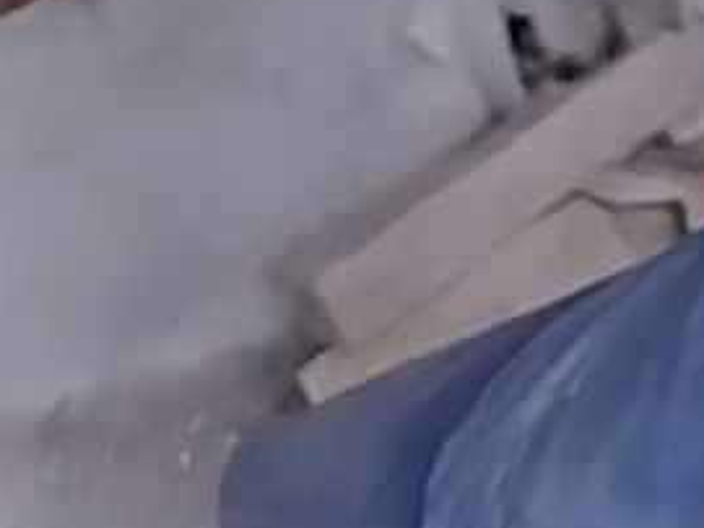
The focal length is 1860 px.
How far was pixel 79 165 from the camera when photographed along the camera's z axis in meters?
1.364

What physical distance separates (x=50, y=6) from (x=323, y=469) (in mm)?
439

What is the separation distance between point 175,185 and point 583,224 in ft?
1.003

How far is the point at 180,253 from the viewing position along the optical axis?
1393 mm

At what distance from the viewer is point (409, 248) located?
1.380 m

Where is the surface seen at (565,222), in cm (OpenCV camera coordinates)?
(15.7, -3.1, 141.4)

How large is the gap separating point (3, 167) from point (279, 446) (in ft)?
1.260

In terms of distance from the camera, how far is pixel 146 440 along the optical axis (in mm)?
1424

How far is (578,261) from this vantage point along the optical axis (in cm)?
141.4

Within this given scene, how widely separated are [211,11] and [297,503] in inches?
17.29

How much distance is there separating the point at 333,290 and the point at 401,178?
0.099m

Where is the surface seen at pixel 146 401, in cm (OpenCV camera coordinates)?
(-15.8, 10.6, 142.4)

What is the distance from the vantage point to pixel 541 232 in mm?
1412

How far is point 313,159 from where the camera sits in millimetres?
1403

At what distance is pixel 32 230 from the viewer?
54.22 inches

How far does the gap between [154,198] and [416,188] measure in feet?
0.636

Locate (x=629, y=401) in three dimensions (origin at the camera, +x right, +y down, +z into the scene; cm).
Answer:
(5.7, 2.8, 39.1)

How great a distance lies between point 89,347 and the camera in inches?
55.56
